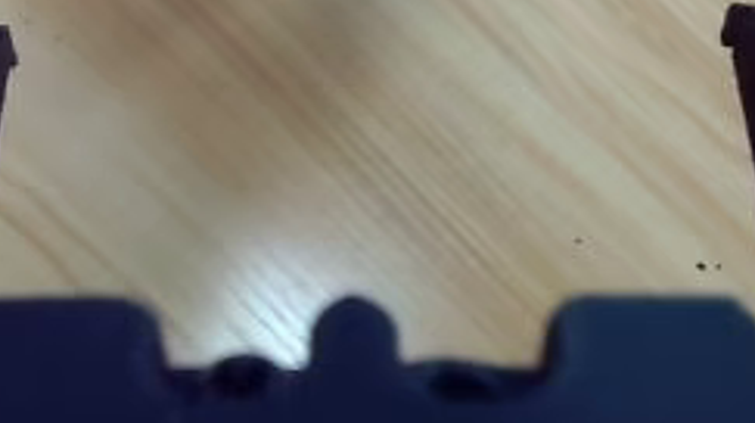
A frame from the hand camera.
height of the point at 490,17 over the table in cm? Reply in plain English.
The point at 490,17 is 0cm above the table.
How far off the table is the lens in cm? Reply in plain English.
The lens's height over the table is 29cm.
